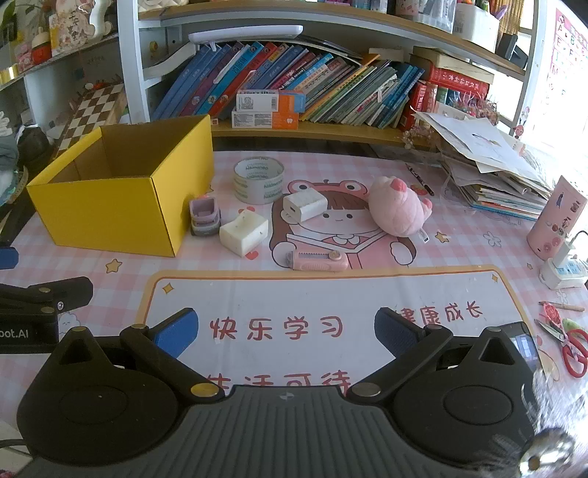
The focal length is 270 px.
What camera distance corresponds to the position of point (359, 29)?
1.811 ft

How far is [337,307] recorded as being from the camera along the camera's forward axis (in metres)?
0.292

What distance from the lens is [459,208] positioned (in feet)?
1.484

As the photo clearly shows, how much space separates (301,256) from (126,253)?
23.8 cm

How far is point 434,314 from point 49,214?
1.770ft

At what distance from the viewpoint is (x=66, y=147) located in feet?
1.428

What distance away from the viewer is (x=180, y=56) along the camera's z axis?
44.4cm

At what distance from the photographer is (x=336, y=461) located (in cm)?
3.6

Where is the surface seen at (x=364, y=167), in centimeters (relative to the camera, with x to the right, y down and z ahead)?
(16.5, -15.7, 53.2)

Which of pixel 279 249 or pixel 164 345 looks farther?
pixel 279 249

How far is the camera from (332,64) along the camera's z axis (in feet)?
1.694

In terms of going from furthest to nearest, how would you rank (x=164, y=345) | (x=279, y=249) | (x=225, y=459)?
(x=279, y=249), (x=164, y=345), (x=225, y=459)

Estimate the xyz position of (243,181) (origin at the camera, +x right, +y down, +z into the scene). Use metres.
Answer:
(-0.060, -0.093, 0.396)

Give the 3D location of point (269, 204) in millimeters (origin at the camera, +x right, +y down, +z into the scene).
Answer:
(-23, -62, 422)

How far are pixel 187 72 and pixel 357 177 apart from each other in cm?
44.7

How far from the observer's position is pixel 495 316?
0.910 feet

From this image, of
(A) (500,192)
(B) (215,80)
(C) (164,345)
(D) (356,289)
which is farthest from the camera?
(B) (215,80)

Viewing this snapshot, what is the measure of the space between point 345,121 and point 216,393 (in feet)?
2.165

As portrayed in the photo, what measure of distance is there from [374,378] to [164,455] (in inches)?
2.01

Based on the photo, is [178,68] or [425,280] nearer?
[425,280]

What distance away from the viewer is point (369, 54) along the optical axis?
50.9cm

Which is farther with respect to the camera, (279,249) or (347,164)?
(347,164)

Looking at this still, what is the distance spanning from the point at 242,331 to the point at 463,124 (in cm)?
61.0
